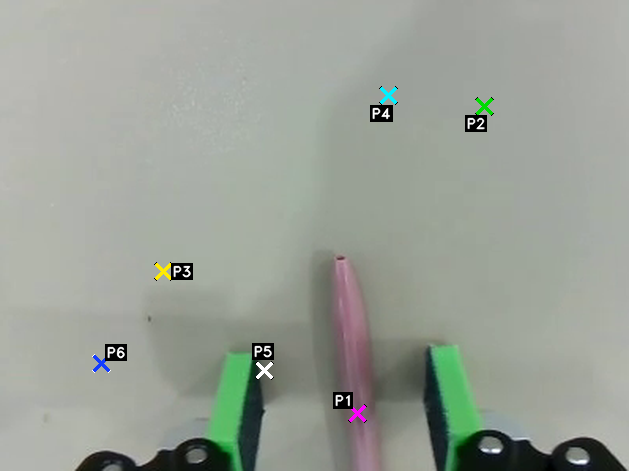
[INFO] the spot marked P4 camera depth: 0.128 m
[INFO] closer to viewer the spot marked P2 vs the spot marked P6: the spot marked P2
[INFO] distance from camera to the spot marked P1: 0.162 m
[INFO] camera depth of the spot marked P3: 0.148 m
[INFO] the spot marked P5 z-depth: 0.161 m
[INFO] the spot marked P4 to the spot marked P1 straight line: 0.091 m
